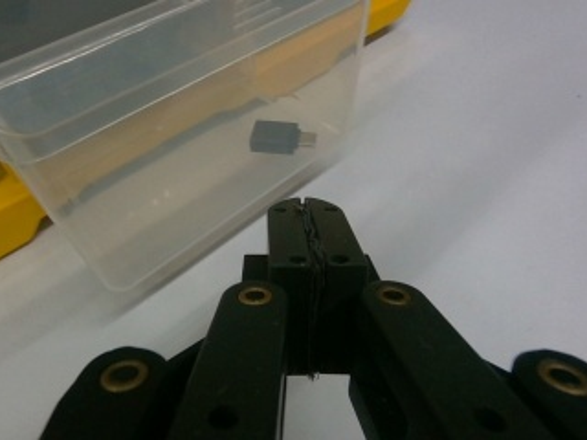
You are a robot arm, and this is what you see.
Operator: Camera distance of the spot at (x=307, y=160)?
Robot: It's roughly 7.7 in from the lens.
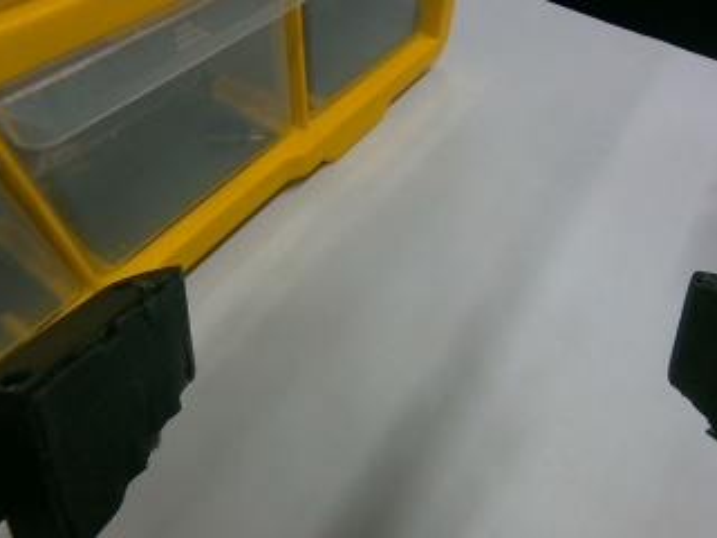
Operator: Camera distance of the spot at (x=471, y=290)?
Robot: It's roughly 8.6 in from the lens.
